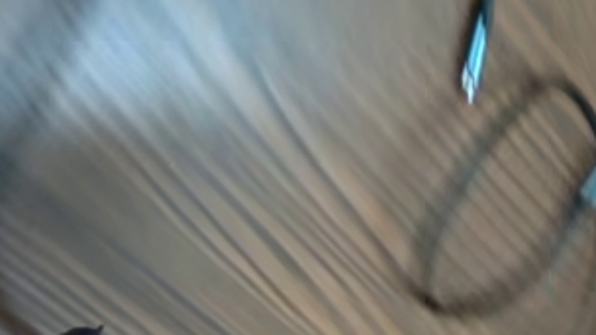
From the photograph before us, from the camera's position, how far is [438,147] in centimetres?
26.5

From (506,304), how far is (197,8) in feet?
0.653

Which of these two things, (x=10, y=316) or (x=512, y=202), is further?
(x=512, y=202)

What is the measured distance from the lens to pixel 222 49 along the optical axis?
0.219 m

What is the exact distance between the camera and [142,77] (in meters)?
0.211

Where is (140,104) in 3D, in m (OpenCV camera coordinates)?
(-0.048, -0.020, 0.213)

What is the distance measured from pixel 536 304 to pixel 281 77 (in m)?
0.181

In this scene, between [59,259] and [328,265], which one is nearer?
[59,259]

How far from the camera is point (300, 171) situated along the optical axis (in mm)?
241

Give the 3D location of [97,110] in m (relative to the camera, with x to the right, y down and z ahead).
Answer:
(-0.059, -0.017, 0.208)

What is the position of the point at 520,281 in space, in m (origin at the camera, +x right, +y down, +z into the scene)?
(0.109, 0.057, 0.302)

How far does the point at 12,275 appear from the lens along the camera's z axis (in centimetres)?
20.9

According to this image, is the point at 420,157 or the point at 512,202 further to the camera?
the point at 512,202

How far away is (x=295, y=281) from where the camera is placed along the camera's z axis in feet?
0.818

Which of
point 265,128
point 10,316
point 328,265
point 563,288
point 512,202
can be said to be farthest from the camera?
point 563,288

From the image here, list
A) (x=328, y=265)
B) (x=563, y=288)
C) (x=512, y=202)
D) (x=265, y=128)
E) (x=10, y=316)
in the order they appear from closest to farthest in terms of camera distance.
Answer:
1. (x=10, y=316)
2. (x=265, y=128)
3. (x=328, y=265)
4. (x=512, y=202)
5. (x=563, y=288)

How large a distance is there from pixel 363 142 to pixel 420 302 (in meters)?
0.080

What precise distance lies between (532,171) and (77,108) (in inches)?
7.72

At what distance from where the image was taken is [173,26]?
211mm

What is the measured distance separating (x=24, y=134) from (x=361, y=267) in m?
0.130

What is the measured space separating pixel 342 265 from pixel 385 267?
0.021 metres

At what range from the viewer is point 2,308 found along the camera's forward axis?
0.689 feet

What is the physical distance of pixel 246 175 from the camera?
0.762 ft
